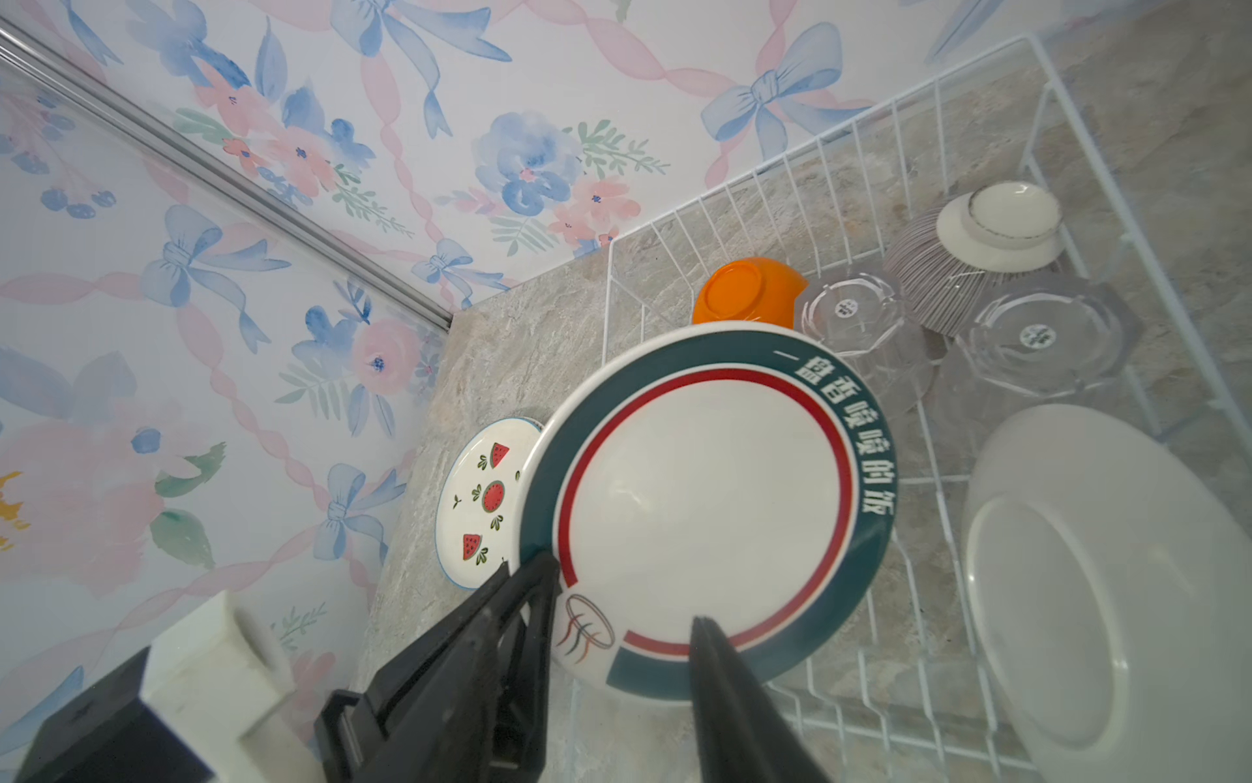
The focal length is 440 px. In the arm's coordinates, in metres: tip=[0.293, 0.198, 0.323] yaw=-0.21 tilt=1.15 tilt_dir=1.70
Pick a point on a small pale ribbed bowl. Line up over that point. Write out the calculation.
Small pale ribbed bowl: pixel (945, 286)
Where the gripper would land: (853, 670)
Offset right in the image ≈ 0.130 m
Offset up in the image ≈ 0.205 m
Image right, in the arm's axes = (cos(yaw), sin(yaw)) = (cos(-0.21), sin(-0.21)) = (0.978, -0.208)
Image up, in the arm's axes = (-sin(yaw), cos(yaw)) = (0.208, 0.978)
Move = offset right * image right + offset up * image up = 0.130 * (0.978, -0.208) + 0.205 * (0.208, 0.978) = (0.170, 0.173) m
New position = tip + move = (0.293, 0.198) + (0.170, 0.173) = (0.463, 0.371) m
Distance to move = sqrt(0.170^2 + 0.173^2) = 0.243 m
Lined up already (within 0.02 m)? 0.243 >= 0.02, so no
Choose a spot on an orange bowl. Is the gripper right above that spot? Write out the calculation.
Orange bowl: pixel (754, 289)
Where the gripper would land: (853, 670)
Offset right in the image ≈ 0.015 m (as if seen from straight overhead; perspective puts the point's pixel left of the landing spot)
Offset up in the image ≈ 0.263 m
Image right, in the arm's axes = (cos(yaw), sin(yaw)) = (cos(-0.21), sin(-0.21)) = (0.978, -0.208)
Image up, in the arm's axes = (-sin(yaw), cos(yaw)) = (0.208, 0.978)
Move = offset right * image right + offset up * image up = 0.015 * (0.978, -0.208) + 0.263 * (0.208, 0.978) = (0.069, 0.254) m
New position = tip + move = (0.293, 0.198) + (0.069, 0.254) = (0.362, 0.452) m
Distance to move = sqrt(0.069^2 + 0.254^2) = 0.263 m
Lined up (within 0.02 m)? 0.263 >= 0.02, so no
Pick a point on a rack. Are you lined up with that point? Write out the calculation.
Rack: pixel (889, 703)
Where the gripper would land: (853, 670)
Offset right in the image ≈ 0.014 m
Offset up in the image ≈ -0.017 m
Image right, in the arm's axes = (cos(yaw), sin(yaw)) = (cos(-0.21), sin(-0.21)) = (0.978, -0.208)
Image up, in the arm's axes = (-sin(yaw), cos(yaw)) = (0.208, 0.978)
Move = offset right * image right + offset up * image up = 0.014 * (0.978, -0.208) + (-0.017) * (0.208, 0.978) = (0.010, -0.020) m
New position = tip + move = (0.293, 0.198) + (0.010, -0.020) = (0.303, 0.178) m
Distance to move = sqrt(0.010^2 + (-0.020)^2) = 0.022 m
Lined up (within 0.02 m)? 0.022 >= 0.02, so no
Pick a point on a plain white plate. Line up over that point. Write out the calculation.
Plain white plate: pixel (1106, 550)
Where the gripper would land: (853, 670)
Offset right in the image ≈ 0.119 m
Offset up in the image ≈ 0.032 m
Image right, in the arm's axes = (cos(yaw), sin(yaw)) = (cos(-0.21), sin(-0.21)) = (0.978, -0.208)
Image up, in the arm's axes = (-sin(yaw), cos(yaw)) = (0.208, 0.978)
Move = offset right * image right + offset up * image up = 0.119 * (0.978, -0.208) + 0.032 * (0.208, 0.978) = (0.123, 0.007) m
New position = tip + move = (0.293, 0.198) + (0.123, 0.007) = (0.416, 0.205) m
Distance to move = sqrt(0.123^2 + 0.007^2) = 0.123 m
Lined up already (within 0.02 m)? 0.123 >= 0.02, so no
